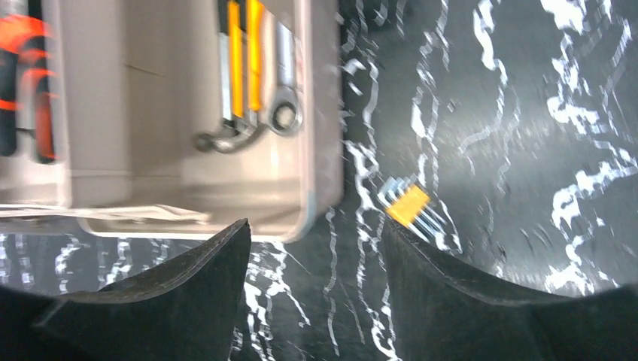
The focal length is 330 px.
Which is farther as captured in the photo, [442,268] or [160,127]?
[160,127]

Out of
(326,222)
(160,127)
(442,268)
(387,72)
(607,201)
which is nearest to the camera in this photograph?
(442,268)

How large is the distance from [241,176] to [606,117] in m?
0.308

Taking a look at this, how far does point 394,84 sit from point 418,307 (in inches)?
9.00

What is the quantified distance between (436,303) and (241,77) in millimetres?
297

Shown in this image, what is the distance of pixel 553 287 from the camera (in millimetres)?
242

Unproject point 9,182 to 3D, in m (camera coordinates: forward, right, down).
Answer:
(0.270, -0.260, -0.001)

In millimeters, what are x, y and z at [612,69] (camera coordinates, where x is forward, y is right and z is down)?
(226, 205, -80)

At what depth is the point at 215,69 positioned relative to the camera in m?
0.344

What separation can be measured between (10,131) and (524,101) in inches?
15.24

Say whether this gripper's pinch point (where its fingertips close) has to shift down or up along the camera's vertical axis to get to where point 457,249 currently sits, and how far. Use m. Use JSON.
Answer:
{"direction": "down", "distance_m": 0.036}

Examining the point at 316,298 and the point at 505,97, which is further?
the point at 316,298

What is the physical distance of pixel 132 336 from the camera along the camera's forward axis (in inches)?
2.17

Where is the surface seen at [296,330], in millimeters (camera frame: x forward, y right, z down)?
(324, -23, 146)

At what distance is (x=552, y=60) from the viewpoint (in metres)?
0.239

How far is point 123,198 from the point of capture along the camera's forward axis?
245 millimetres

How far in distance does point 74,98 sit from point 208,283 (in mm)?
188

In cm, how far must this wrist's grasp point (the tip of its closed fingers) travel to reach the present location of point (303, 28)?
12.1

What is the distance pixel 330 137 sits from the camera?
253mm

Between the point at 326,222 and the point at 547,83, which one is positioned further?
the point at 326,222

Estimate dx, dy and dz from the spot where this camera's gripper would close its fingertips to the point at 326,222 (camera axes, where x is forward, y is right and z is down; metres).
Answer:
(0.160, 0.015, 0.019)

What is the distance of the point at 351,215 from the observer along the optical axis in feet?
0.986

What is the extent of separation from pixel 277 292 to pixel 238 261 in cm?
22.3

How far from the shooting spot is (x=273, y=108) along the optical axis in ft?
1.055

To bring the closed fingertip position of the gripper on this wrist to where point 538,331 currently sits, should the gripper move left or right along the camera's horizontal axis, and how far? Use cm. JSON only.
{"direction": "right", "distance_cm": 4.0}

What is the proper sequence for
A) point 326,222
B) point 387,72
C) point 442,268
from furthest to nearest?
point 326,222 → point 387,72 → point 442,268

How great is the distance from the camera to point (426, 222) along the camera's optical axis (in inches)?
10.76
